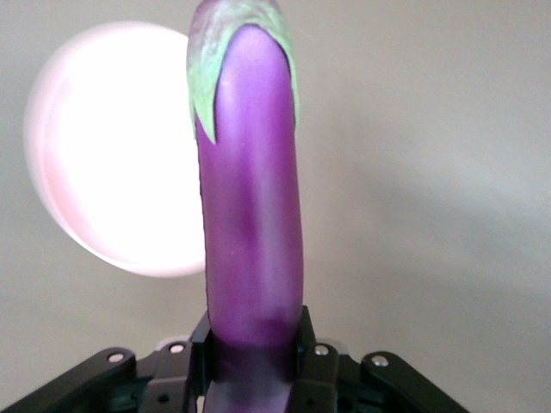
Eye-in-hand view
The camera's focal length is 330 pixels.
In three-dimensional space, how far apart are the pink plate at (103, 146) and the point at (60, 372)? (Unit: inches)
Roughly 9.6 in in a straight line.
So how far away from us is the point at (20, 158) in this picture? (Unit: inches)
I'd say 12.1 in.
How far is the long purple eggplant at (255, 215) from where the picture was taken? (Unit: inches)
Approximately 4.3 in.
